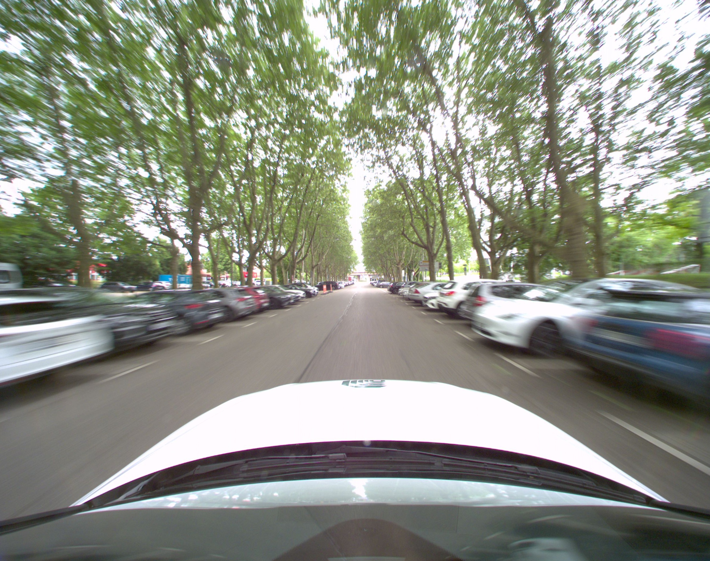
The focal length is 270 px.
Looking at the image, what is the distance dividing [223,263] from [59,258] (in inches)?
1457

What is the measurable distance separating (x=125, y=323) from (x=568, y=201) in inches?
550

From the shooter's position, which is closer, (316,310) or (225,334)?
(225,334)

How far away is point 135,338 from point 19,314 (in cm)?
225

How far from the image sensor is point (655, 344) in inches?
129

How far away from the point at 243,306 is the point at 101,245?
22840mm

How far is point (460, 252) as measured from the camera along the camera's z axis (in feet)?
170

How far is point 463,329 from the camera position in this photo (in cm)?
808

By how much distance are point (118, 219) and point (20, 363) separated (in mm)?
24911

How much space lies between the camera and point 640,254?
99.5ft

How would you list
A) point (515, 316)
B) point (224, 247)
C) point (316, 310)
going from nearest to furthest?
1. point (515, 316)
2. point (316, 310)
3. point (224, 247)

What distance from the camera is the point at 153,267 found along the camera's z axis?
44.5m

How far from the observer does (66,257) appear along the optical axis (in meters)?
31.4

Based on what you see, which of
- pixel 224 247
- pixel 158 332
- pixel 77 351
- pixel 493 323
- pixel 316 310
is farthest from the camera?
pixel 224 247

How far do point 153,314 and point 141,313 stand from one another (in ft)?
1.20

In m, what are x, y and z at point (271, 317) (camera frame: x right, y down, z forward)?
(-3.90, 1.67, 11.72)

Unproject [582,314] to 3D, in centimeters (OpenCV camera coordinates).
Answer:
(365, 58, 435)

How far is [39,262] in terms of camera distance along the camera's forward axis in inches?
1139

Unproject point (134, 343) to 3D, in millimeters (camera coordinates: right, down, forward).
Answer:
(-4952, 1389, 5822)

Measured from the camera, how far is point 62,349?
392 cm

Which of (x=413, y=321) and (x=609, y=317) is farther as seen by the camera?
(x=413, y=321)

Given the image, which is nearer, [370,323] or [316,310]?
[370,323]

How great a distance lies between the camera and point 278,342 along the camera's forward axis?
6.47 meters
